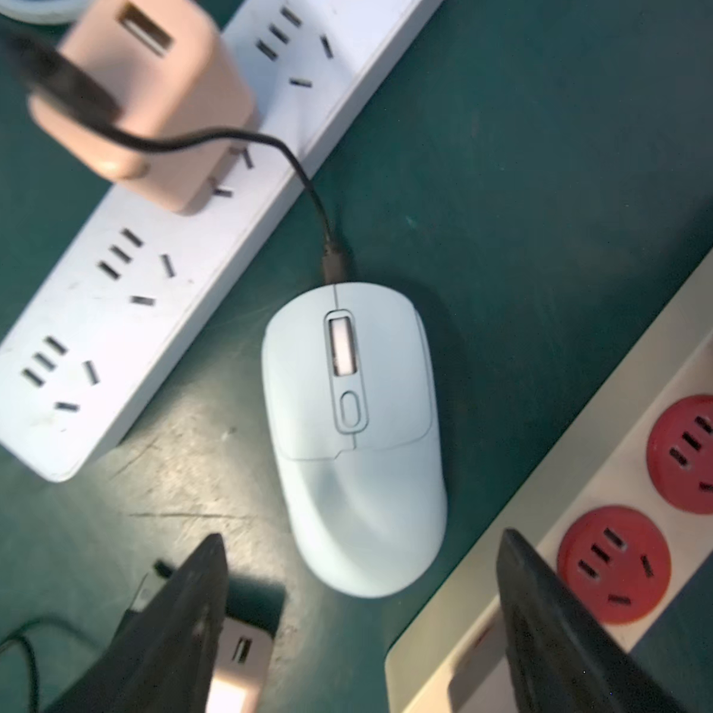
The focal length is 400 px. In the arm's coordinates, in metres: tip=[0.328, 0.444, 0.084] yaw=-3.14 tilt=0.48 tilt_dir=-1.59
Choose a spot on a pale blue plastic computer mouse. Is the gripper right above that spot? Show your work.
Pale blue plastic computer mouse: at (354, 438)
Going straight down, the gripper lands at: (353, 504)
Gap right in the picture ≈ 0.000 m
Gap up in the picture ≈ 0.020 m
Picture right, in the arm's axes = (cos(yaw), sin(yaw)) = (cos(-3.14), sin(-3.14)) = (-1.000, -0.002)
Picture up, in the arm's axes = (-sin(yaw), cos(yaw)) = (0.002, -1.000)
Move = gap right * picture right + gap up * picture up = 0.000 * (-1.000, -0.002) + 0.020 * (0.002, -1.000) = (0.000, -0.020) m
Goal = tip + move = (0.328, 0.444) + (0.000, -0.020) = (0.328, 0.424) m
Length of the move = sqrt(0.000^2 + (-0.020)^2) = 0.02000 m
Lined up (within 0.02 m)? 0.02000 >= 0.02, so no
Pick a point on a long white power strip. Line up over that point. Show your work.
Long white power strip: at (191, 259)
Going straight down, the gripper lands at: (353, 504)
Gap right in the picture ≈ -0.055 m
Gap up in the picture ≈ 0.075 m
Picture right, in the arm's axes = (cos(yaw), sin(yaw)) = (cos(-3.14), sin(-3.14)) = (-1.000, -0.002)
Picture up, in the arm's axes = (-sin(yaw), cos(yaw)) = (0.002, -1.000)
Move = gap right * picture right + gap up * picture up = -0.055 * (-1.000, -0.002) + 0.075 * (0.002, -1.000) = (0.055, -0.075) m
Goal = tip + move = (0.328, 0.444) + (0.055, -0.075) = (0.383, 0.369) m
Length of the move = sqrt(0.055^2 + (-0.075)^2) = 0.093 m
Lined up before moving (within 0.02 m)? 0.093 >= 0.02, so no
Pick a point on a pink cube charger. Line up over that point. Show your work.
Pink cube charger: at (146, 99)
Going straight down, the gripper lands at: (353, 504)
Gap right in the picture ≈ -0.046 m
Gap up in the picture ≈ 0.098 m
Picture right, in the arm's axes = (cos(yaw), sin(yaw)) = (cos(-3.14), sin(-3.14)) = (-1.000, -0.002)
Picture up, in the arm's axes = (-sin(yaw), cos(yaw)) = (0.002, -1.000)
Move = gap right * picture right + gap up * picture up = -0.046 * (-1.000, -0.002) + 0.098 * (0.002, -1.000) = (0.046, -0.098) m
Goal = tip + move = (0.328, 0.444) + (0.046, -0.098) = (0.374, 0.346) m
Length of the move = sqrt(0.046^2 + (-0.098)^2) = 0.108 m
Lined up before moving (within 0.02 m)? 0.108 >= 0.02, so no
